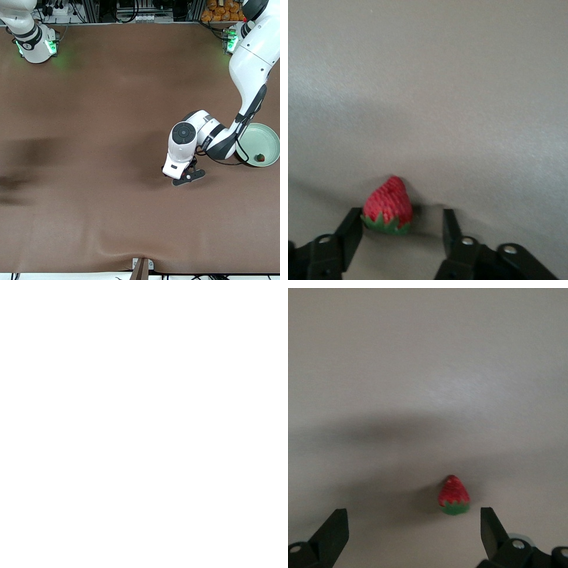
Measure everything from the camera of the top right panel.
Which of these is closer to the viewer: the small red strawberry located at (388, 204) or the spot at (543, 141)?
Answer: the small red strawberry located at (388, 204)
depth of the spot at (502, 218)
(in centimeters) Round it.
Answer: 16 cm
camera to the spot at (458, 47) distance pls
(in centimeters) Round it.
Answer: 15 cm
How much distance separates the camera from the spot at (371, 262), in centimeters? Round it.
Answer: 15 cm
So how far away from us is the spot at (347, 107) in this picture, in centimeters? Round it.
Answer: 15 cm
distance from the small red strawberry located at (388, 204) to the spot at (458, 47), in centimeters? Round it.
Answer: 11 cm
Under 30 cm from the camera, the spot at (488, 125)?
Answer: yes
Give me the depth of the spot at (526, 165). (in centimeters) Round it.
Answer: 16 cm
